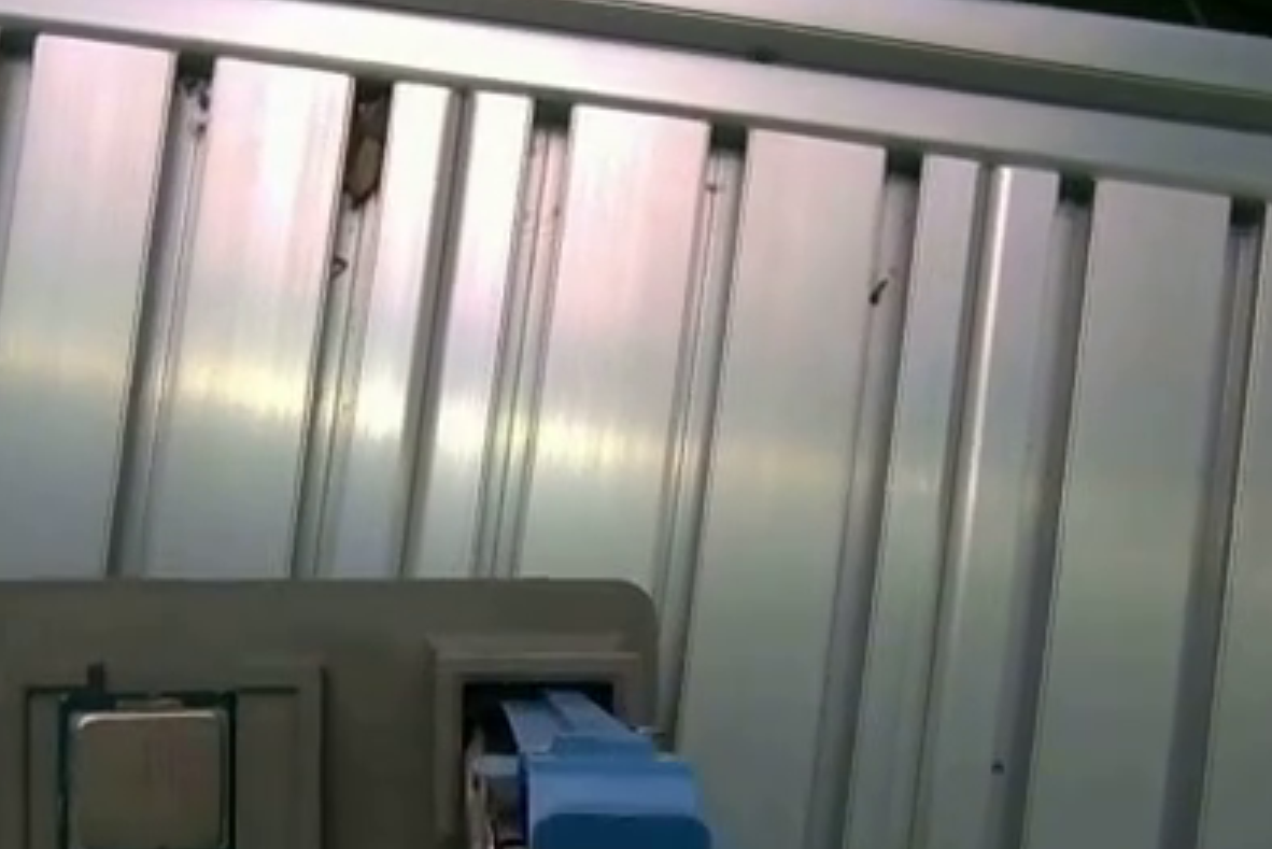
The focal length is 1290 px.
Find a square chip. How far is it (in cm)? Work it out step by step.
Pixel: (150, 779)
Opposite edges: (66, 782), (227, 782)
Span in pixels = 227 - 66 = 161 px
Real span: about 3.2 cm
Depth = focal length * real span / span in pixels = 1290 * 3.2 / 161 = 25.6 cm
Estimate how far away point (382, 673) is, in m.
0.272
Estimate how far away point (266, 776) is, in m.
0.265
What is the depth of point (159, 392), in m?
0.282
